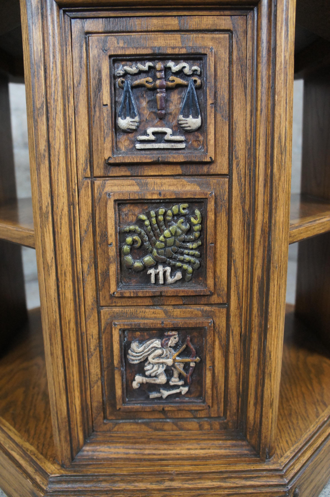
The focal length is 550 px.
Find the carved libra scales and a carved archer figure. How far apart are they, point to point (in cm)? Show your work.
Carved libra scales: at (161, 88), depth ≈ 61.1 cm
Carved archer figure: at (161, 362), depth ≈ 67.8 cm
Gap in the image plane ≈ 31.9 cm
Depth gap = 67.8 - 61.1 = 6.7 cm
Total distance = √(gap in the image plane² + depth gap²) = √(31.9² + 6.7²) = 32.6 cm
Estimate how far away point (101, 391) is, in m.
0.689
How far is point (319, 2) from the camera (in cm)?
69.6
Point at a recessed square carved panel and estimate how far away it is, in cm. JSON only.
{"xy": [157, 101], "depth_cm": 61.5}
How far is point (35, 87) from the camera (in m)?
0.595
